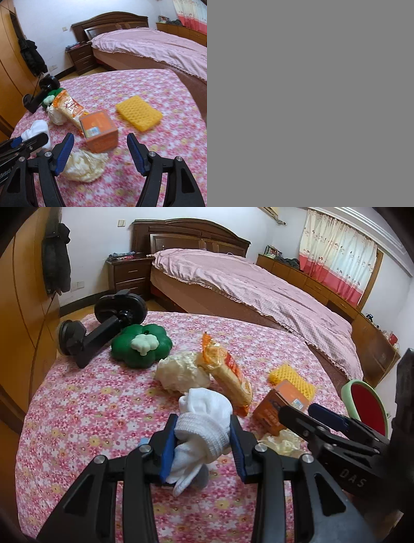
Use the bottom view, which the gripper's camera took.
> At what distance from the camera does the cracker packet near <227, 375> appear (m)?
Roughly 0.169 meters.
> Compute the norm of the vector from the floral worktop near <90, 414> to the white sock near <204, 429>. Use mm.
They're about 147 millimeters apart.
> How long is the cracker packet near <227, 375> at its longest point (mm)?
It comes to about 92 millimeters.
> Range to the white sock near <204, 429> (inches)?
That's 3.4 inches.
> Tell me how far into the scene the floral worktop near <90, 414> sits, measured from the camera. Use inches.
The camera is 5.8 inches from the floral worktop near <90, 414>.
